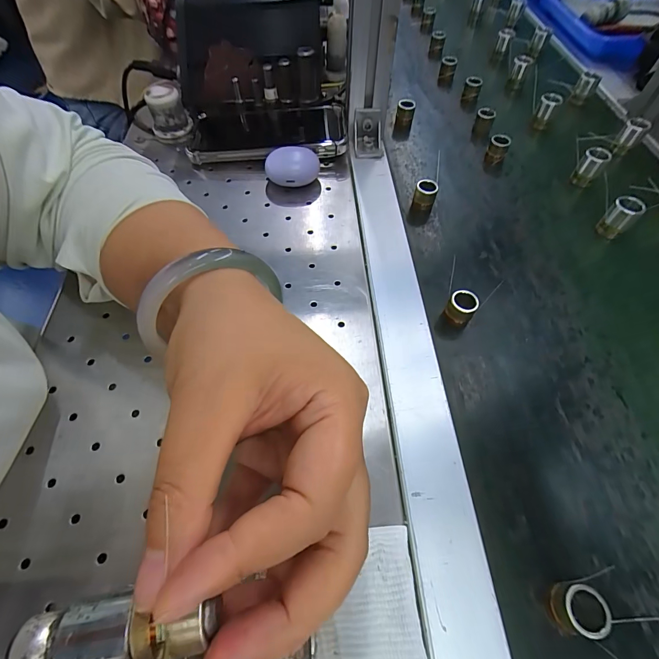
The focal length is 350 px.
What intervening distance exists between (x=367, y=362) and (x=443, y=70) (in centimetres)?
44.9

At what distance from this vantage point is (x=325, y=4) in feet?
1.345

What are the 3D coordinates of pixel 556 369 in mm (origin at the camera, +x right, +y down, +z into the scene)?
(164, 29, 256)

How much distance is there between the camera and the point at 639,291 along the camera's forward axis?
30.1cm

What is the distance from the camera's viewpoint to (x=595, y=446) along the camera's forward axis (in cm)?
22.8

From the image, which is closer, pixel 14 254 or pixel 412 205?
pixel 14 254

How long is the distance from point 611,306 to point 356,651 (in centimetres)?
30.3

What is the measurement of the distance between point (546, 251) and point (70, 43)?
0.826 meters

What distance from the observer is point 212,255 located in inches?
6.33

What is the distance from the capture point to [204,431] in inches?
4.42

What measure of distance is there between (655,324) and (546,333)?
91 mm

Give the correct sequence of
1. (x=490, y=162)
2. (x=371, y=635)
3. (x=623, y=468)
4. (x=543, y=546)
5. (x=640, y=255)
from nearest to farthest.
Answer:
(x=371, y=635), (x=543, y=546), (x=623, y=468), (x=640, y=255), (x=490, y=162)

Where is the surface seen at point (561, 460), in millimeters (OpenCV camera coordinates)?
(145, 82, 221)

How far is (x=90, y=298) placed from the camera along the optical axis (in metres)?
0.244

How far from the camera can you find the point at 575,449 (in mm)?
225

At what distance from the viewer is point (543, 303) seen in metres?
0.290

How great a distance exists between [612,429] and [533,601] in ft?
0.395

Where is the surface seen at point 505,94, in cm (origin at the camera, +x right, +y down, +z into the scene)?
(23.6, -31.7, 47.8)

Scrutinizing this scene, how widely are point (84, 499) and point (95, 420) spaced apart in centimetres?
4.8

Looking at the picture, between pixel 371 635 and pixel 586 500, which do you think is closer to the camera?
pixel 371 635

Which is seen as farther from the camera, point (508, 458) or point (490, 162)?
point (490, 162)

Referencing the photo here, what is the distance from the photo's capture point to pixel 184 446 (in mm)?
110

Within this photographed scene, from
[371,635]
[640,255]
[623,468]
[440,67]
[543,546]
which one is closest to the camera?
[371,635]
